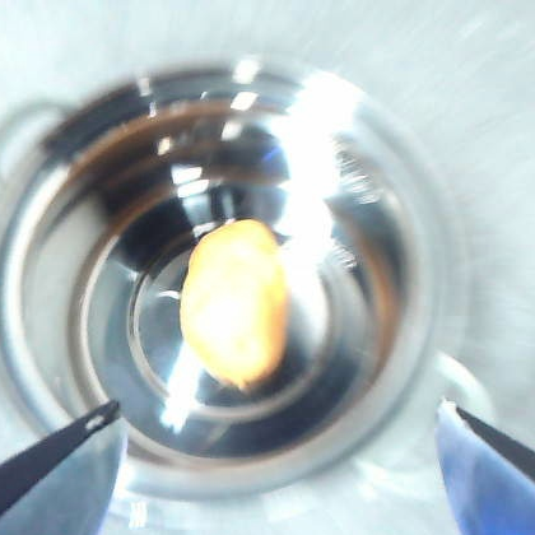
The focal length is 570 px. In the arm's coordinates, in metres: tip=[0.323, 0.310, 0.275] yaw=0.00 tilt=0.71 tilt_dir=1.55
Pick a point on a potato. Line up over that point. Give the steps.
Potato: at (236, 303)
Going straight down, the gripper lands at: (271, 461)
Gap right in the picture ≈ -0.020 m
Gap up in the picture ≈ 0.083 m
Picture right, in the arm's axes = (cos(yaw), sin(yaw)) = (cos(0.00), sin(0.00)) = (1.000, 0.000)
Picture up, in the arm's axes = (-sin(yaw), cos(yaw)) = (0.000, 1.000)
Move = gap right × picture right + gap up × picture up = -0.020 × (1.000, 0.000) + 0.083 × (0.000, 1.000) = (-0.020, 0.083) m
Goal = tip + move = (0.323, 0.310) + (-0.020, 0.083) = (0.303, 0.393) m
Length of the move = √((-0.020)² + 0.083²) = 0.085 m
Already lined up (within 0.02 m)? 0.085 ≥ 0.02, so no
